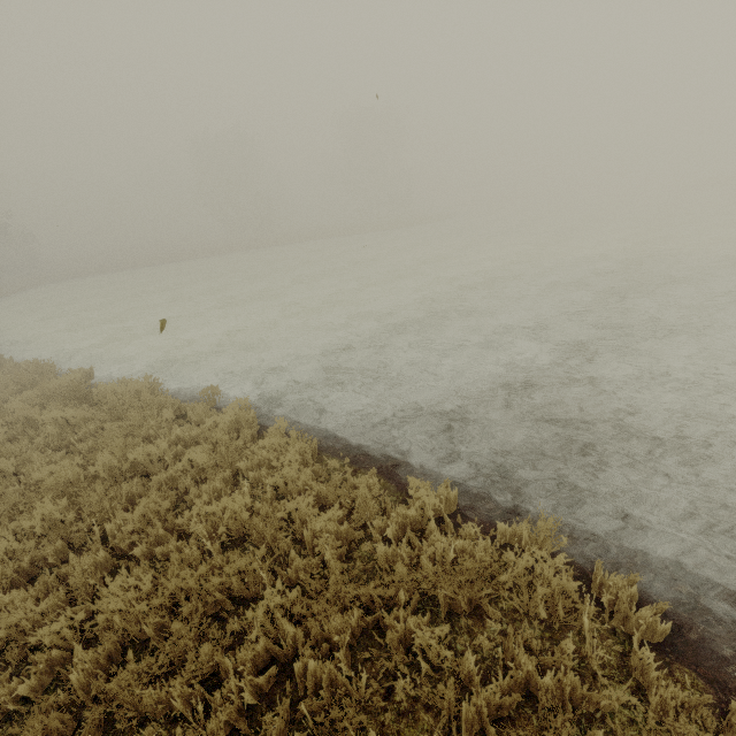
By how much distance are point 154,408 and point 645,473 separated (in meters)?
8.29

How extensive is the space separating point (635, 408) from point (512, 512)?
11.3 ft

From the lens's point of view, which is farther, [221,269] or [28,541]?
[221,269]

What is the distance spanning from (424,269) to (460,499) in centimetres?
1770

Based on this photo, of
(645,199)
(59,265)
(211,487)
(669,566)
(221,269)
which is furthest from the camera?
(59,265)

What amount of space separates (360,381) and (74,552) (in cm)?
567

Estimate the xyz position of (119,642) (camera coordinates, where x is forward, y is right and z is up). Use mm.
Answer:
(3609, -2442, -2690)

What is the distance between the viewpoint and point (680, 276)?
12.9 metres

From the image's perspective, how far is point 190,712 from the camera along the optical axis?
3.05m

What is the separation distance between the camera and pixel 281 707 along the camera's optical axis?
276 cm

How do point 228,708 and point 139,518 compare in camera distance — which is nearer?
point 228,708

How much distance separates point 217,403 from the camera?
8.34 meters

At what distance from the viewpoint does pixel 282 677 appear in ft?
10.6

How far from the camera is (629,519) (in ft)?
14.4

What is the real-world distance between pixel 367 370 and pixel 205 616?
6224 mm

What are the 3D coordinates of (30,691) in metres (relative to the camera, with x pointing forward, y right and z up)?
(3.25, -2.98, -2.86)

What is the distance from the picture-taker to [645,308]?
10523 millimetres

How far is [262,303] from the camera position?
18.8 meters

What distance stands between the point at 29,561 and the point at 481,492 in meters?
5.74

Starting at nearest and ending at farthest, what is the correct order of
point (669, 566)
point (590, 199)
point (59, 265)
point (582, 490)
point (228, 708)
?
point (228, 708)
point (669, 566)
point (582, 490)
point (59, 265)
point (590, 199)

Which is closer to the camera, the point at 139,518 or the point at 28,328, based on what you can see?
the point at 139,518

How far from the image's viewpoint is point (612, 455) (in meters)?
5.36
